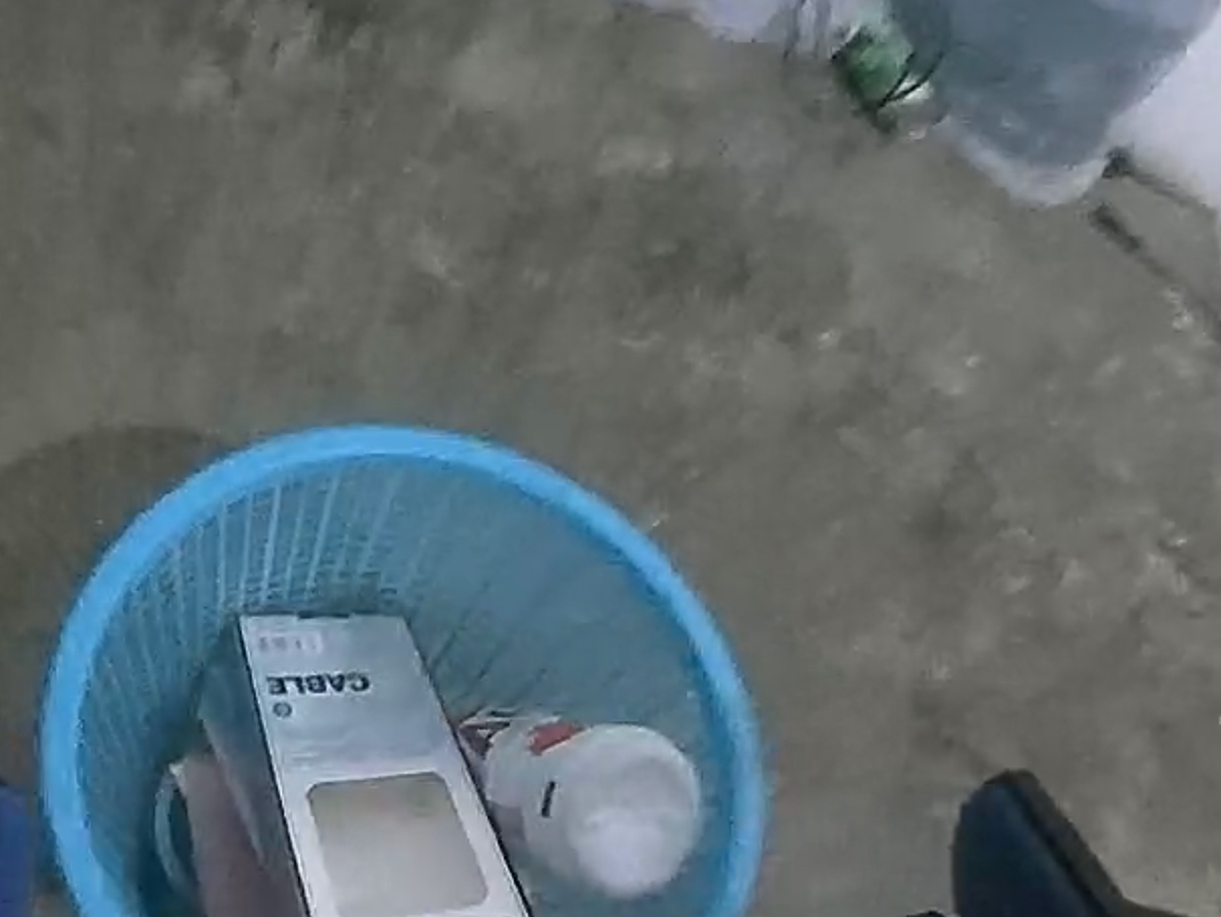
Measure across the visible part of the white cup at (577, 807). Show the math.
True size ≈ 6.6 cm
Edges: (571, 888), (584, 725)
Size in pixels = √((584 − 571)² + (888 − 725)²) = 164 px
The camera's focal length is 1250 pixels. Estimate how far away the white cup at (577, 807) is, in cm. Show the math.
Distance from the camera = focal length × true size / size in pixels = 1250 × 6.6 / 164 = 50.3 cm
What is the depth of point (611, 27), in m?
0.99
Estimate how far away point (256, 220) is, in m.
0.78
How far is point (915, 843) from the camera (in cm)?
68.7
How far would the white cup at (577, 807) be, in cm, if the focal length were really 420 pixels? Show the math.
Distance from the camera = focal length × true size / size in pixels = 420 × 6.6 / 164 = 16.9 cm
